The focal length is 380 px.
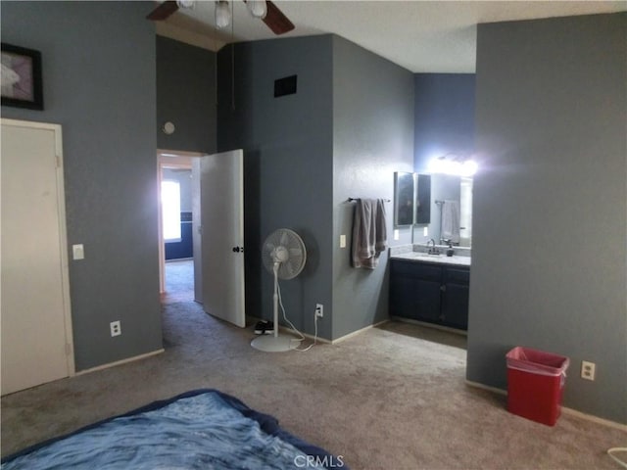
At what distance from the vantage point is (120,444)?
1853 mm

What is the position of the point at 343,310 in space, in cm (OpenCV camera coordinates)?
(30, 75, 377)

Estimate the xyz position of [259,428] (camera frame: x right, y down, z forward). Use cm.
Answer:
(-30, 107, 210)

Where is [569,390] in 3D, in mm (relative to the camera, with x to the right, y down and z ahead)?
(1682, 1019, 2494)

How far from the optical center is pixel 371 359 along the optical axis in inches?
130

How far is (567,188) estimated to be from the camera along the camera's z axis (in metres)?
2.46

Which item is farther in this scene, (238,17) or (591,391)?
(238,17)

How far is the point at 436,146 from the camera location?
14.9 ft

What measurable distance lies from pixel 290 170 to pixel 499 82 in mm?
1992

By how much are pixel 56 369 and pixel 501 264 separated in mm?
3404

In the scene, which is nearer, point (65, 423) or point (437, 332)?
point (65, 423)

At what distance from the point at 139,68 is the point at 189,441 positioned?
9.52ft

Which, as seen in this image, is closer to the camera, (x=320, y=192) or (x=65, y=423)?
(x=65, y=423)

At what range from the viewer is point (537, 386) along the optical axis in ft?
7.75

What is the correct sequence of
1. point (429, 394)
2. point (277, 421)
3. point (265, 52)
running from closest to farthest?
point (277, 421) → point (429, 394) → point (265, 52)

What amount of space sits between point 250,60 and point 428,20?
2.01 metres

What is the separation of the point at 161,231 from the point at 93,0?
3.14 m

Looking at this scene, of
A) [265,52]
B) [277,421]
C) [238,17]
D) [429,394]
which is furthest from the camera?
[265,52]

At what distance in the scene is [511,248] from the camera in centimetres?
268

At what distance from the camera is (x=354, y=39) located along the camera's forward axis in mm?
3570

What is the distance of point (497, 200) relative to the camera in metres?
2.72

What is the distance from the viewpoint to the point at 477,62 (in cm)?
277

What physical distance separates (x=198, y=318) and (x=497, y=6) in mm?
4052
